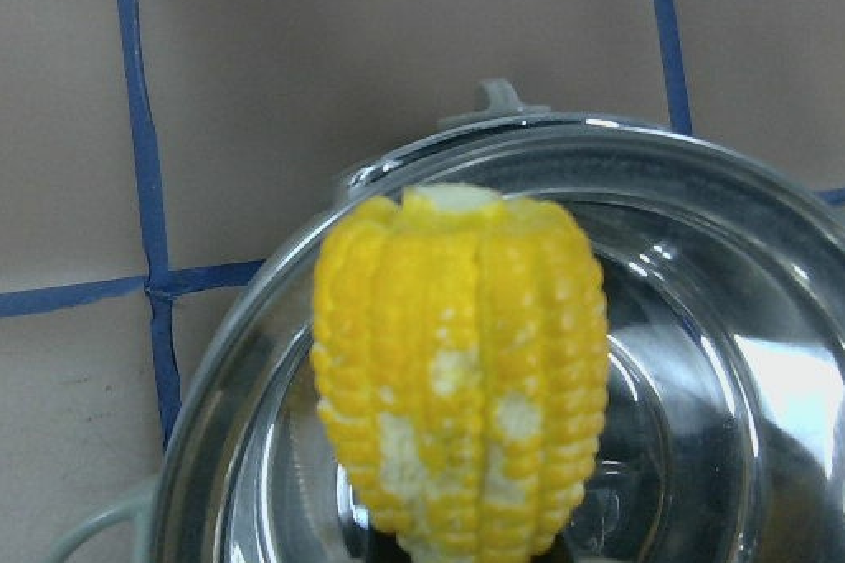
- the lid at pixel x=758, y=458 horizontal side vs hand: right
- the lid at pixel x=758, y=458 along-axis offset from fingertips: 11 centimetres
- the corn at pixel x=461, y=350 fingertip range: 6 centimetres
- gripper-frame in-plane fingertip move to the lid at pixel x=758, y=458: right by 12 centimetres, down by 3 centimetres
